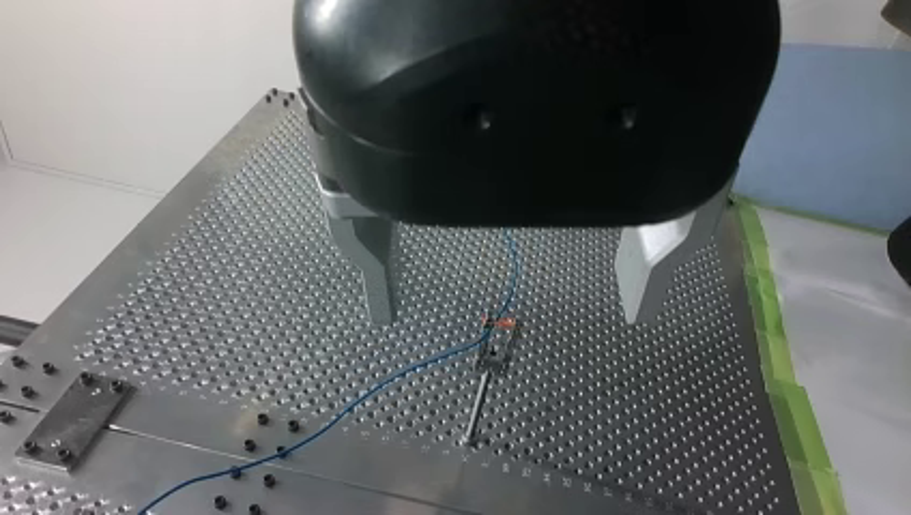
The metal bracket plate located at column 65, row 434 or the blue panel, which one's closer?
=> metal bracket plate
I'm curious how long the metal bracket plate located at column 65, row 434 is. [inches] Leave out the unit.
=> 3.7
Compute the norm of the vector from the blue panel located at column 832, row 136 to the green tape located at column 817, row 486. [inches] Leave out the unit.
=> 32.6
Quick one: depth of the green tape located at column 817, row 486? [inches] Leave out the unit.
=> 26.4
